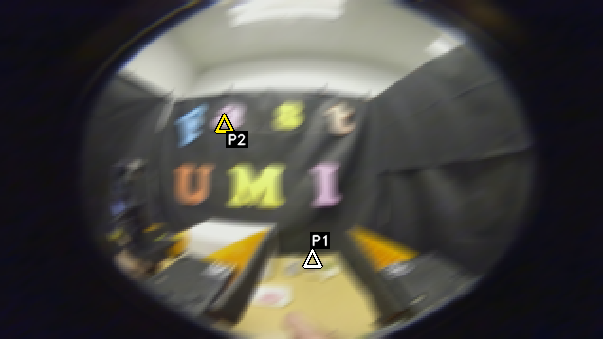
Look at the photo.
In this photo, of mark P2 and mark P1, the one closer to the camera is mark P1.
